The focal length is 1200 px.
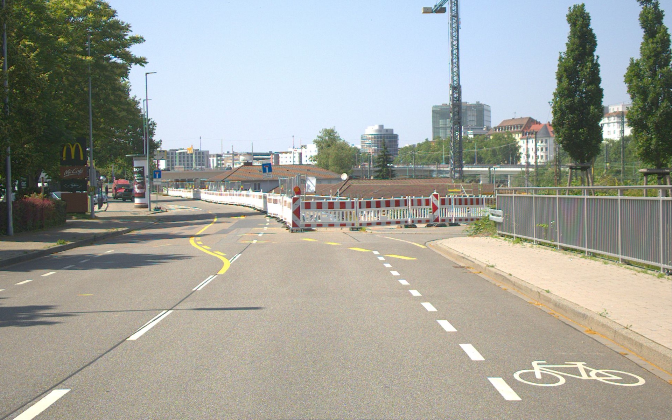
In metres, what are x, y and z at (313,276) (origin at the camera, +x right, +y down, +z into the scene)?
(-0.36, 1.20, 20.51)

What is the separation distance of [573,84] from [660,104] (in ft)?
23.0

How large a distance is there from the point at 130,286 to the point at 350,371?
390 inches

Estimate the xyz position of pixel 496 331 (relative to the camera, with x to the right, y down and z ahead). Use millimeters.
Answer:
(1719, 1321, 12665)

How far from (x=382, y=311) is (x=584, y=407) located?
6530 millimetres

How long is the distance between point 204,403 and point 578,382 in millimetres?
3010

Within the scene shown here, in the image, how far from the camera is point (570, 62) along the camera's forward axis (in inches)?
1268

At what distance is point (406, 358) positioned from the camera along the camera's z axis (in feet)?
35.5

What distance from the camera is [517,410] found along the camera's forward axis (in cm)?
827

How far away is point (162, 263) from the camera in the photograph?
2474cm

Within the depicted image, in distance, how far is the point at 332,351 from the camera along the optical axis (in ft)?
36.9

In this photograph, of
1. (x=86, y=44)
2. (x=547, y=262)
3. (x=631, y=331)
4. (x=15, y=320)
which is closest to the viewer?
(x=631, y=331)

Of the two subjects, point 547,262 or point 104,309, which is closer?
point 104,309

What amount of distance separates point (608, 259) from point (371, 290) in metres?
5.96

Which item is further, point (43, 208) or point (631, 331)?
point (43, 208)

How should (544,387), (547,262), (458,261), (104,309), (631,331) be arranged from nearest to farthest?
(544,387), (631,331), (104,309), (547,262), (458,261)

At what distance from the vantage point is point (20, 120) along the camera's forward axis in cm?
3884

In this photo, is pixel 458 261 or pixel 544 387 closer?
pixel 544 387

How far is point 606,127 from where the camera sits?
104 feet

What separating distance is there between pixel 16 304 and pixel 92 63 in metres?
43.8

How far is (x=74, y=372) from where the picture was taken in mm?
10013

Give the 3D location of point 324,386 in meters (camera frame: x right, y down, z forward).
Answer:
(-0.07, 1.39, 9.25)

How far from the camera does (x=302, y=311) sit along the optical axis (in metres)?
14.9
